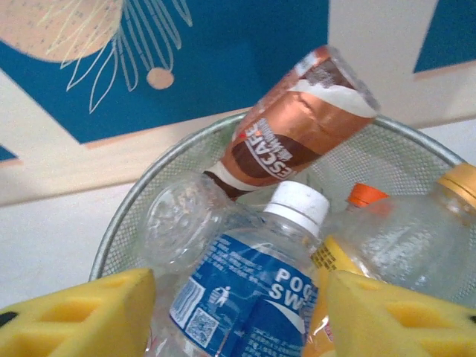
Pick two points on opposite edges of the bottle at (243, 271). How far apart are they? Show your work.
Real size ≈ 5.5 cm
Opposite edges: (200, 263), (314, 285)
Size in pixels = √((314 − 200)² + (285 − 263)²) = 116 px
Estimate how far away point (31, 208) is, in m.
0.623
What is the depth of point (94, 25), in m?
0.334
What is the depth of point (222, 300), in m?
0.123
